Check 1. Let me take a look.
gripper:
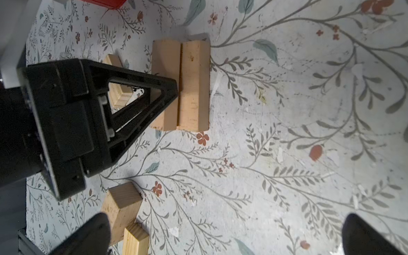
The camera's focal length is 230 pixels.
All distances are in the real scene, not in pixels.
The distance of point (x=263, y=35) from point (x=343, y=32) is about 5.8 centimetres.
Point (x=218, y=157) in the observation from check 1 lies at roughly 21.2 centimetres from the camera.
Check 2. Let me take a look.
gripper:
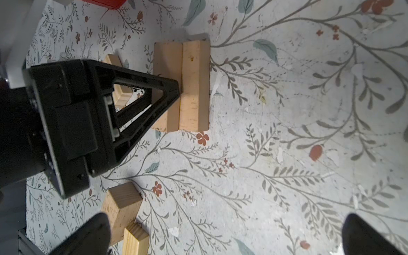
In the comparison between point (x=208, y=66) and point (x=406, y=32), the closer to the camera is point (x=406, y=32).
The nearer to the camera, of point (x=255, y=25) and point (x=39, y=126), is point (x=39, y=126).
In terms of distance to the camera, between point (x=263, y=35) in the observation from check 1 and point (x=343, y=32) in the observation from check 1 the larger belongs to point (x=263, y=35) in the observation from check 1.
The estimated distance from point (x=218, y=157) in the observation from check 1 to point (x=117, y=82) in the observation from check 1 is 10.2 centimetres.
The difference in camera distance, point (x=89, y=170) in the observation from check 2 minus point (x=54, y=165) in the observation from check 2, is 2.4 centimetres.
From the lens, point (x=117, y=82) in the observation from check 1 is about 16.4 centimetres away.
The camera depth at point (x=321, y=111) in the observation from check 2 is 14.8 centimetres.
